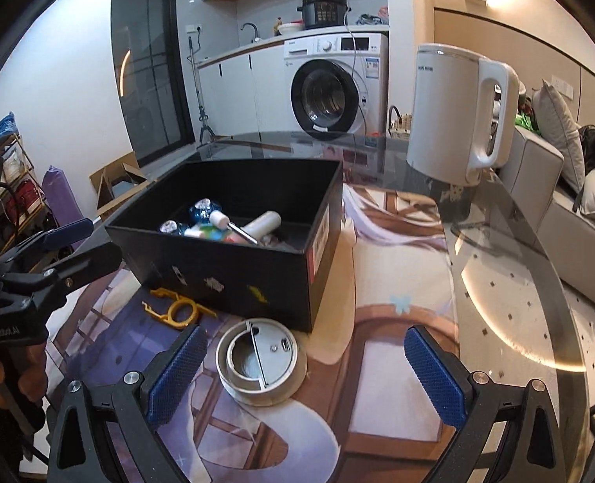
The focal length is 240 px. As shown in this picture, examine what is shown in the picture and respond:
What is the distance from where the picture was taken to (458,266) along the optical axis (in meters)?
0.192

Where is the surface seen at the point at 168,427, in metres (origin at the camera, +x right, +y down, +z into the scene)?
(-0.085, 0.116, 0.102)

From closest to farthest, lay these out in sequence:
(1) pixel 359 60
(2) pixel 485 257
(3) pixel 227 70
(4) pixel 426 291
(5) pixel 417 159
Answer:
(4) pixel 426 291 < (2) pixel 485 257 < (5) pixel 417 159 < (1) pixel 359 60 < (3) pixel 227 70

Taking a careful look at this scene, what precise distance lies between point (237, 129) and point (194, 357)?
2.133m

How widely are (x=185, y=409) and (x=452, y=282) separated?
0.743 feet

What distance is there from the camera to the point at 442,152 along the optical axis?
1.001ft

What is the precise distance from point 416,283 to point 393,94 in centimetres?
113.7

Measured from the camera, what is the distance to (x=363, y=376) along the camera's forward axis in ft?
0.414

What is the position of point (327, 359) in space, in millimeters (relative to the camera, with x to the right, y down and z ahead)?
(18, 74, 138)

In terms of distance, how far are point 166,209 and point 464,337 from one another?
29.1cm

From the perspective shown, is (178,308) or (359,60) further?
(359,60)

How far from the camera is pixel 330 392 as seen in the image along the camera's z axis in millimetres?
121

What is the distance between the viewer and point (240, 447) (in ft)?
0.313

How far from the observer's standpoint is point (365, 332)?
151 mm

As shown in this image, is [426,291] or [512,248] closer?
[426,291]

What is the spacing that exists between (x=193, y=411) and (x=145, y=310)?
105mm

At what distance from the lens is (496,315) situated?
14.5cm

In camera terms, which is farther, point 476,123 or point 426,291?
point 476,123

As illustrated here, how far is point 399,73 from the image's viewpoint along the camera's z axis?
85.8 centimetres

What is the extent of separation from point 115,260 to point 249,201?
15.1 cm

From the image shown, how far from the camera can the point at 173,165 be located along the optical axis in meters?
1.886

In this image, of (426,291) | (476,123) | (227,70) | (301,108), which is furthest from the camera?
(227,70)

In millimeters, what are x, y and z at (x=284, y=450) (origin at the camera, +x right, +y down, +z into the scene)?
(-9, 114, 94)
